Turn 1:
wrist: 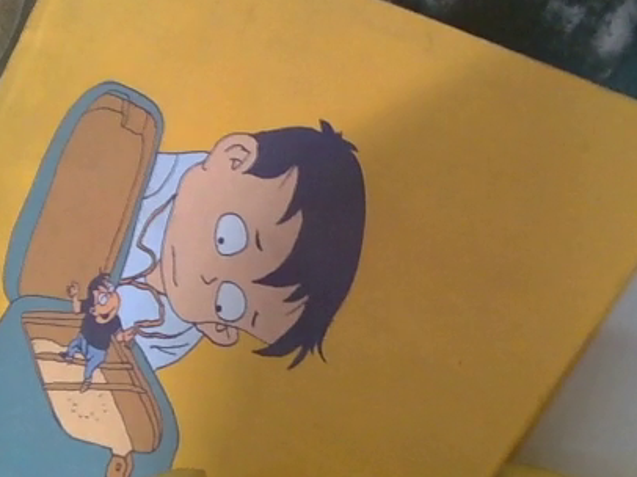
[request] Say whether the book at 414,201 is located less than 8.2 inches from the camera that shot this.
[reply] Yes
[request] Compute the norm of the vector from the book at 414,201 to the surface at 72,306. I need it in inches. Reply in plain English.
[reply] About 3 inches apart.
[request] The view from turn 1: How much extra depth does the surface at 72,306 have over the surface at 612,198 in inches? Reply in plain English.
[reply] The gap is 2 inches.
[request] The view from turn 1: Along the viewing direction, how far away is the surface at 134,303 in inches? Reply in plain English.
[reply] 5 inches or so.
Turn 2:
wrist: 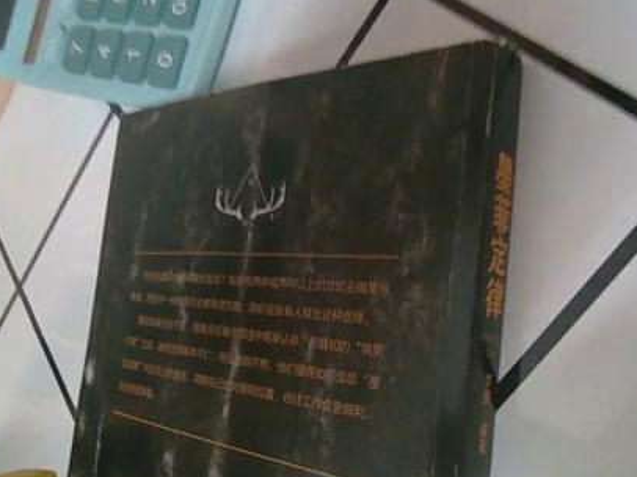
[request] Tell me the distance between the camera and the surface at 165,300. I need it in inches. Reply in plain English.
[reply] The camera is 8 inches from the surface at 165,300.
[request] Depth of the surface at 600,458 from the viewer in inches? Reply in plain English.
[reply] 5 inches from the camera.
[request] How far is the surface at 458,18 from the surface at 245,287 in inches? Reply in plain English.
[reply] approx 4 inches
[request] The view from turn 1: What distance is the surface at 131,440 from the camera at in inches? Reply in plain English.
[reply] Roughly 4 inches from the viewpoint.
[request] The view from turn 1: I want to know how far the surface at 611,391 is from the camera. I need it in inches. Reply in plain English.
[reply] Close to 3 inches.
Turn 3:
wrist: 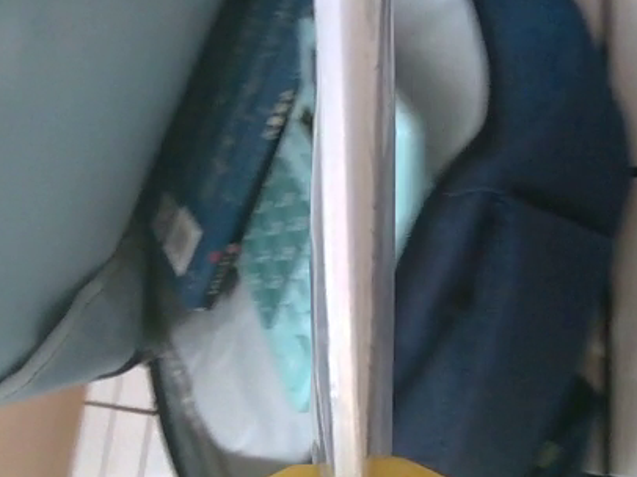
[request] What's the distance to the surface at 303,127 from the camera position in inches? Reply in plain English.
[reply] The depth is 12 inches.
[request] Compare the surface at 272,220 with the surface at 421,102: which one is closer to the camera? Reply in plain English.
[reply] It's the surface at 421,102.
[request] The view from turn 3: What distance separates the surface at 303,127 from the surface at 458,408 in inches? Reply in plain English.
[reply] Estimated: 7 inches.
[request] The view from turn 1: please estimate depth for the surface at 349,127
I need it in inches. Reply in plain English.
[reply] Maybe 4 inches.
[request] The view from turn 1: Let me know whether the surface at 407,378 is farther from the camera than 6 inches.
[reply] No
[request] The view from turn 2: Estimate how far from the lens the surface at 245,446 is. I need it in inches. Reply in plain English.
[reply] 6 inches from the camera.
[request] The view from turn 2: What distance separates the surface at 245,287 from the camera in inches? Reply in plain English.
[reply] The surface at 245,287 sits about 7 inches away.
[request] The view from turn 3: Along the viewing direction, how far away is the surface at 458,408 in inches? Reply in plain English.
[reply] 7 inches, roughly.
